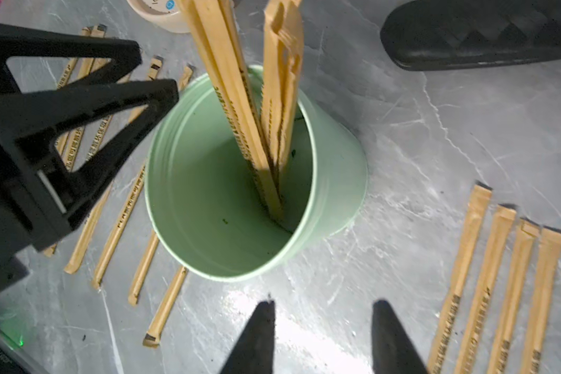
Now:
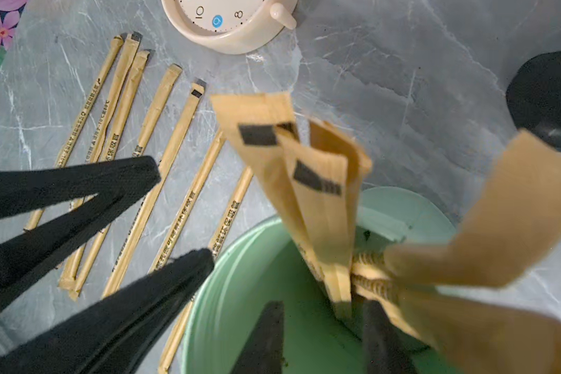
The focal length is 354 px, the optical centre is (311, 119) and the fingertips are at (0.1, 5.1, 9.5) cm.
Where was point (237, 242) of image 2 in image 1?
[185, 101]
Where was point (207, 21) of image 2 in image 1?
[161, 5]
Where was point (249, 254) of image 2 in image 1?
[191, 122]
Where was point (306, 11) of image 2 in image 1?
out of view
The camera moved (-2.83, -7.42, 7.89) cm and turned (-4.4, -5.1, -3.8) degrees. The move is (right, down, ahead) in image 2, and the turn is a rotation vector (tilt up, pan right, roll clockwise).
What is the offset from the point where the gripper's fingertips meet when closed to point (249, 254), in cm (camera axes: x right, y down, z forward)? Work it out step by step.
Same point in image 1: (191, 122)
Lens distortion: small
With the camera's turn undone = (191, 122) rotated by (4.4, 5.1, 3.8) degrees = (226, 88)
Disparity in y = 88 - 254 = -166 px
Pixels from centre = 88 - 119 = -31 px
Depth = (focal length * move down - pixels from centre * move ahead) / disparity = (354 * (-7.42) - (-31) * 7.89) / (-166) = (-2626.68 - (-244.59)) / (-166) = -2382.09 / (-166) = 14.3 cm
Right of the camera: about -2.5 cm
Down from the camera: about 5.1 cm
From the fingertips = (right, down, depth) - fingertips = (-2.5, 5.1, 14.3) - (0.1, 5.1, 9.5) = (-2.6, 0.0, 4.8) cm
Would closing now pinch that exact spot? no
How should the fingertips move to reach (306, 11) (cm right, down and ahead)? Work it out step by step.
Same point in image 1: out of view, so can't triangulate
Depth by eye: about 30.2 cm
Right of the camera: about -0.5 cm
Down from the camera: about -8.6 cm
From the fingertips = (right, down, depth) - fingertips = (-0.5, -8.6, 30.2) - (0.1, 5.1, 9.5) = (-0.6, -13.7, 20.7) cm
Would closing now pinch that exact spot? no
